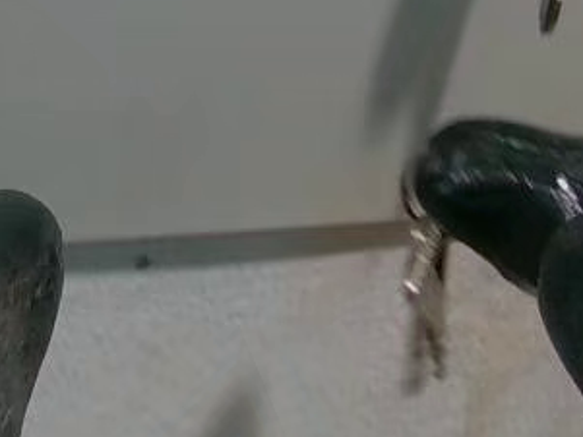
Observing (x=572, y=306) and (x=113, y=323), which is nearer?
(x=572, y=306)

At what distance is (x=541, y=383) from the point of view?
0.903 ft

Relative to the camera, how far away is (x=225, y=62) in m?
0.18

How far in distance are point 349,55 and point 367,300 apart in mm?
72

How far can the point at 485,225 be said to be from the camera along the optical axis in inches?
5.73

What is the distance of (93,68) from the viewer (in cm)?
16.4

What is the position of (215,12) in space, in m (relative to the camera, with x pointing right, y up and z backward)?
(-0.017, 0.046, -0.172)

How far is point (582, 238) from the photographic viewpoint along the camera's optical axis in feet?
0.31

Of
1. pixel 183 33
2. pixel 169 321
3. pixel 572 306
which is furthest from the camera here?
pixel 169 321

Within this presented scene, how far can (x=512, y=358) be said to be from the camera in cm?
26.4

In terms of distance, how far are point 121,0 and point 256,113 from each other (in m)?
0.04

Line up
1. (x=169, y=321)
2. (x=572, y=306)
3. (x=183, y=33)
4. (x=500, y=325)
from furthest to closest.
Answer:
(x=500, y=325) → (x=169, y=321) → (x=183, y=33) → (x=572, y=306)

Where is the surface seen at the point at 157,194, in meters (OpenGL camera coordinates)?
(-0.032, 0.006, -0.186)

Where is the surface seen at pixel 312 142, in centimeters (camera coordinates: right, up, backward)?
(0.5, 1.9, -19.8)

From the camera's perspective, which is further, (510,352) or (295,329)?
(510,352)

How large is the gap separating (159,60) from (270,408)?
0.11 meters

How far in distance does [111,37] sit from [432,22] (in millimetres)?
82

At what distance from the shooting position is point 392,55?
0.20 metres

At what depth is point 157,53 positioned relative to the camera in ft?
0.56

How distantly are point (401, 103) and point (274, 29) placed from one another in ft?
0.14

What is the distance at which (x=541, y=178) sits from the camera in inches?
5.37

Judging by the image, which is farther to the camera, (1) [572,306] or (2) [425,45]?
(2) [425,45]

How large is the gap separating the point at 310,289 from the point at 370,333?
0.03 meters
